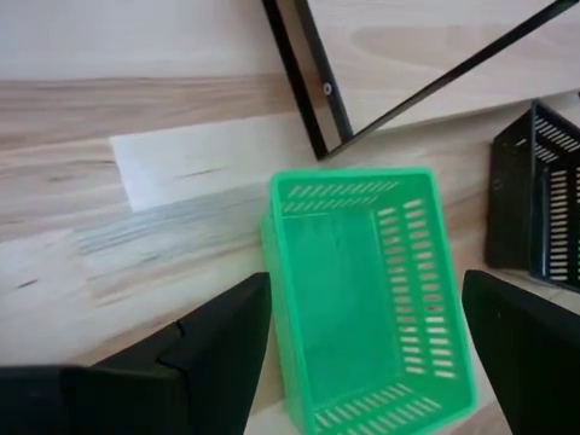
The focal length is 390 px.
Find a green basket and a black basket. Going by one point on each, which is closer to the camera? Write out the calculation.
Green basket: at (371, 331), depth: about 27.9 cm
Black basket: at (546, 225), depth: about 39.4 cm
Comparison: 27.9 < 39.4
Answer: green basket
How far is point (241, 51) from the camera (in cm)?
26.4
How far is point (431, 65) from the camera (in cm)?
29.5
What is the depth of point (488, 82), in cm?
32.2
